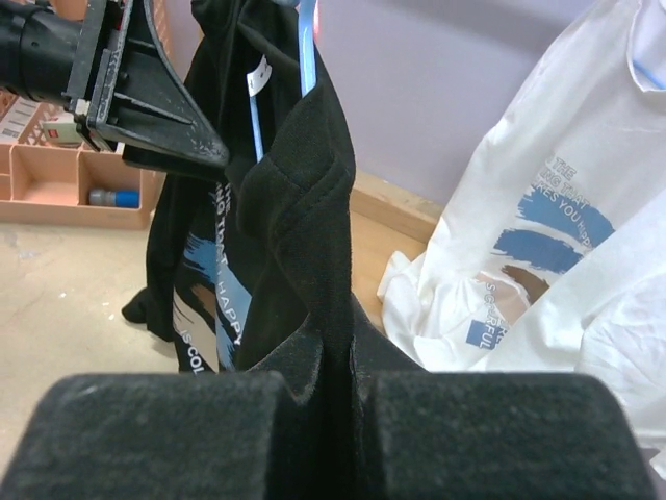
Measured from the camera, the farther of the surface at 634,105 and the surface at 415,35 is the surface at 415,35.
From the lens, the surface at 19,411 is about forty-three centimetres away.
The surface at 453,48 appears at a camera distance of sixty centimetres.
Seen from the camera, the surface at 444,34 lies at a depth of fifty-nine centimetres.
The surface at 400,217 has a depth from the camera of sixty-eight centimetres.
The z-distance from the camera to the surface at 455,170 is seventy-two centimetres.
